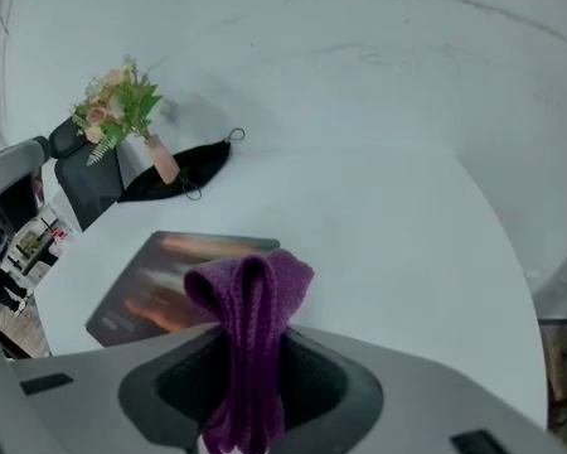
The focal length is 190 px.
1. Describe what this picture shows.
A gripper holds a purple cloth in front of a white table with a dark patterned mat, a black pouch-like item with cords and a pink vase of flowers, next to a white marbled wall.
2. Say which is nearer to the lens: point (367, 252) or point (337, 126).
Point (367, 252).
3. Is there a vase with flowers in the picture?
Yes, a pink vase holds flowers and green leaves.
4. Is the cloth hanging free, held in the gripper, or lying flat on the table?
Held in the gripper
